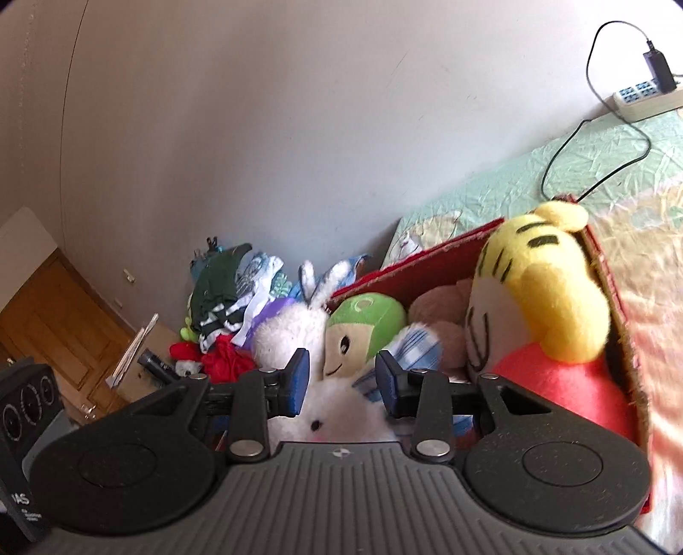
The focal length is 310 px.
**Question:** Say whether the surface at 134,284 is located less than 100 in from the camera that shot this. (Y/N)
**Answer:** Y

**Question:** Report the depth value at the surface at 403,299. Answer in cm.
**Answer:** 26.5 cm

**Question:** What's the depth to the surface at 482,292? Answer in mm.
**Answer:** 159 mm

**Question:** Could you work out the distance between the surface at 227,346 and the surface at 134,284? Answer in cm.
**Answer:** 126.6 cm

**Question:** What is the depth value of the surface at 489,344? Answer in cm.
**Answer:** 14.5 cm

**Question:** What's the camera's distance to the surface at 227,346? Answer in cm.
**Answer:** 65.7 cm

